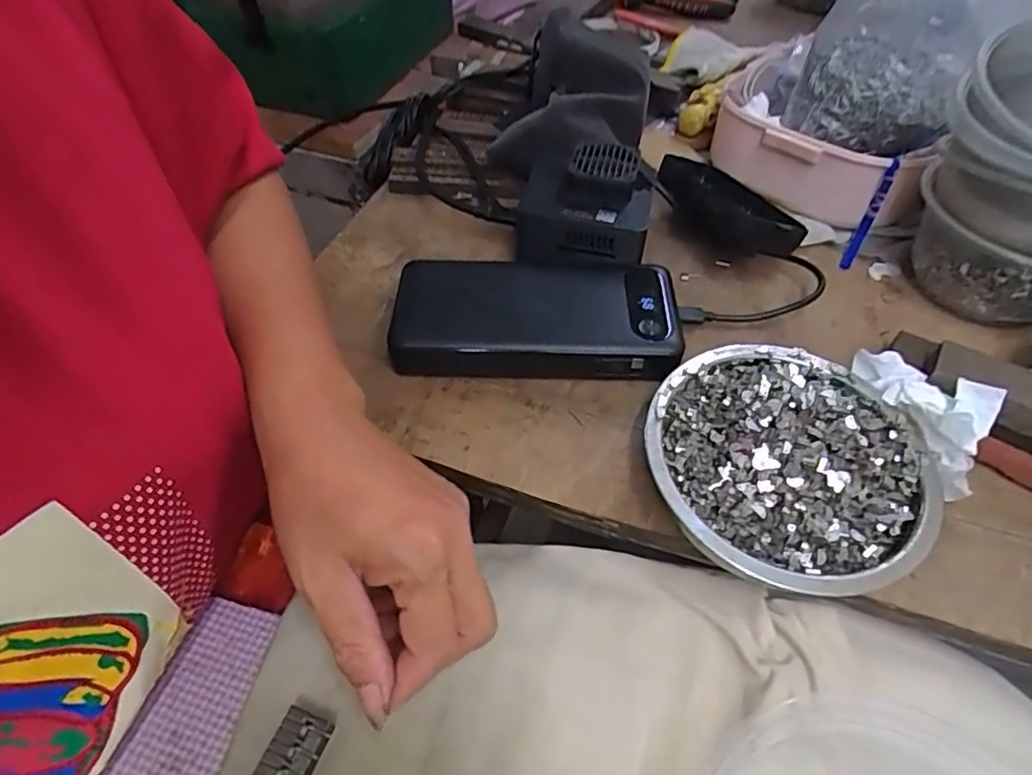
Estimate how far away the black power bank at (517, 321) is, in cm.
33.5
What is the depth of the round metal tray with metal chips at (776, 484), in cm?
27.4
